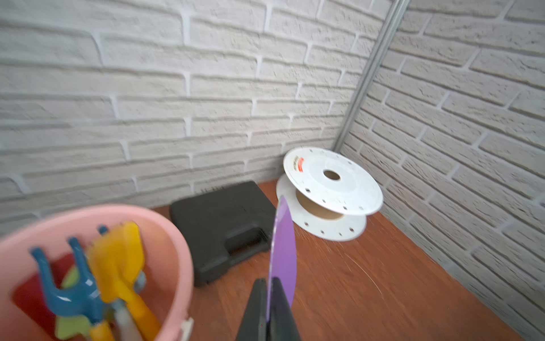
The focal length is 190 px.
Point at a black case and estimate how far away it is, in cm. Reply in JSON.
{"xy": [224, 220], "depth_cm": 42.8}
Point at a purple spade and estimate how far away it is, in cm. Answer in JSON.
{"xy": [282, 264], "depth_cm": 10.8}
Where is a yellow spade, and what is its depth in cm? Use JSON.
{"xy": [116, 252], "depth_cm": 25.9}
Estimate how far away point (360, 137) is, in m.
0.73
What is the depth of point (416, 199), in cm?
61.2
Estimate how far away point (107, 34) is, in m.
0.31
